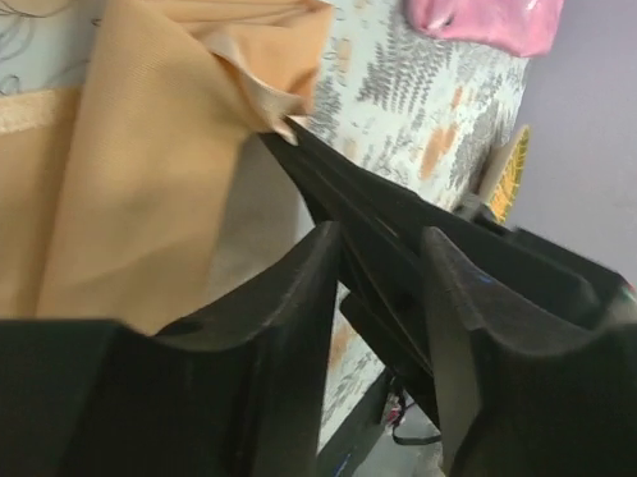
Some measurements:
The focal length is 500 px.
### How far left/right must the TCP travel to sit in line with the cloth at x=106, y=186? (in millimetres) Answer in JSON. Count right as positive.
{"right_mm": -68}

